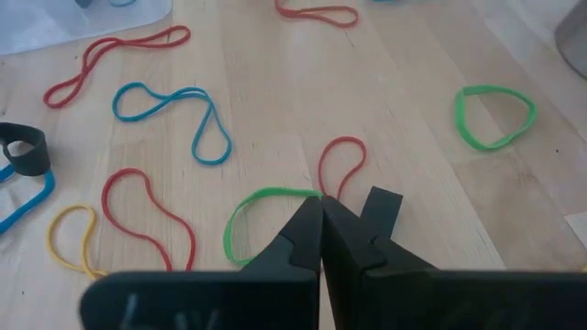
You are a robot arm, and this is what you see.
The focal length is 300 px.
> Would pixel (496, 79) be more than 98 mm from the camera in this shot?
Yes.
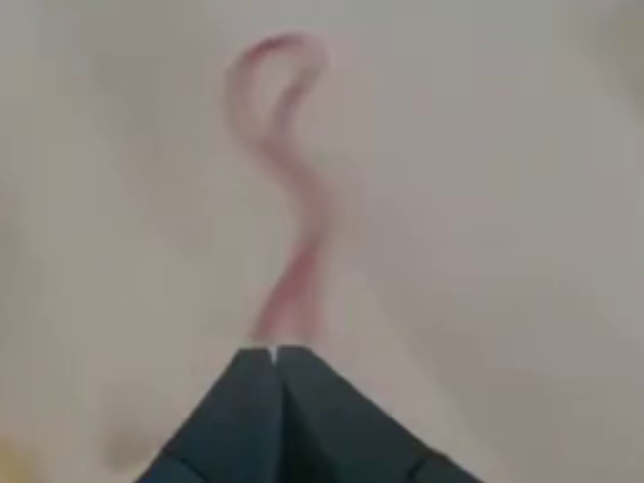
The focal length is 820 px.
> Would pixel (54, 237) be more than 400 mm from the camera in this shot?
No.
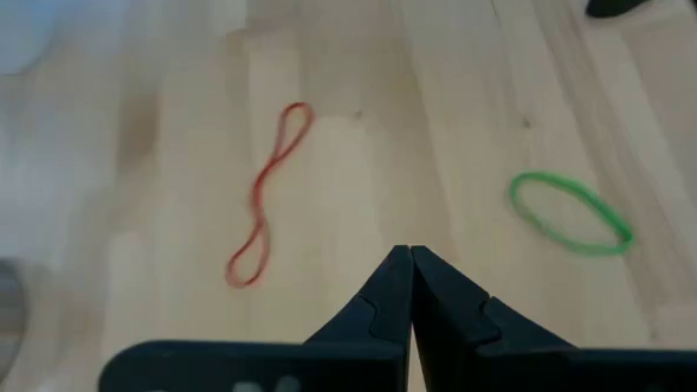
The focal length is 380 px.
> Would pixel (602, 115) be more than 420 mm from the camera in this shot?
No.
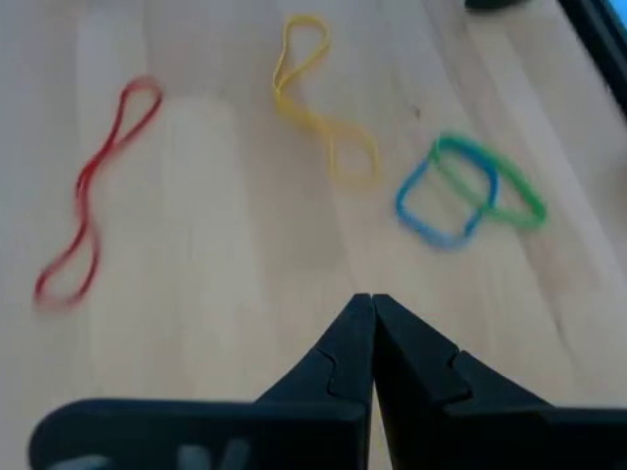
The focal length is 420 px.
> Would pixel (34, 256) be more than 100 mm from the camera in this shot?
Yes.
